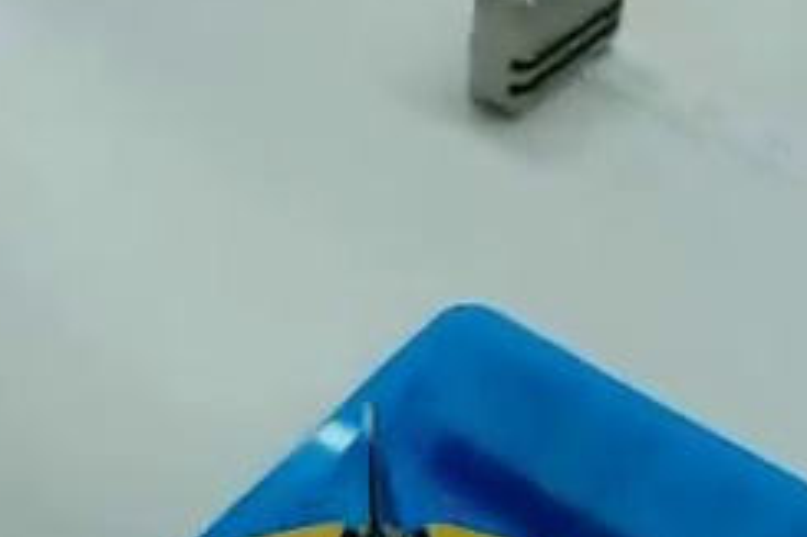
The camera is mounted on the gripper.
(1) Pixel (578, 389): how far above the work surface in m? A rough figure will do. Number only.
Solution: 0.05
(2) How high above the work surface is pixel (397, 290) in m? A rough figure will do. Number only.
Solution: 0.00
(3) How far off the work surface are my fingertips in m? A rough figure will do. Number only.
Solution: 0.06
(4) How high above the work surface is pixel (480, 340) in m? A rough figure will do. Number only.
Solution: 0.05
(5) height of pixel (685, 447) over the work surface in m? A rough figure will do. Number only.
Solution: 0.05
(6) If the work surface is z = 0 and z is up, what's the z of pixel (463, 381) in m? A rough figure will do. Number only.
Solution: 0.04
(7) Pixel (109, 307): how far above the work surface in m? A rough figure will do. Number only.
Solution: 0.00
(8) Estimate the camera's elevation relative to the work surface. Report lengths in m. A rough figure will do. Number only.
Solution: 0.19
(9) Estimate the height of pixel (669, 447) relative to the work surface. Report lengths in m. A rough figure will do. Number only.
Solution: 0.05
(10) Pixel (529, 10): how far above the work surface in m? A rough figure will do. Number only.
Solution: 0.06
